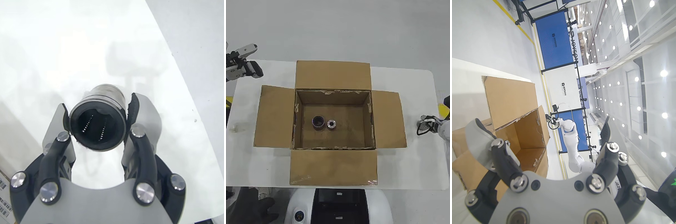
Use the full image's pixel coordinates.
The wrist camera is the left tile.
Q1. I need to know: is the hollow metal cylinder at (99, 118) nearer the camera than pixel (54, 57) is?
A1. yes

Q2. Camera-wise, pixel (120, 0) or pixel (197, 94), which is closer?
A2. pixel (120, 0)

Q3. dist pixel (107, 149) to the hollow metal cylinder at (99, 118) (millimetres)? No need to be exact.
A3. 29 mm

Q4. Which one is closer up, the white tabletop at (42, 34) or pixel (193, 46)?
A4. the white tabletop at (42, 34)

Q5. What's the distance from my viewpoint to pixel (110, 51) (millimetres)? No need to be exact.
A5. 144 mm

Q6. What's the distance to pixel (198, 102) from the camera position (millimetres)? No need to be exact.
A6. 752 mm

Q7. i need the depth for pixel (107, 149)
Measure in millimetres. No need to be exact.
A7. 111 mm

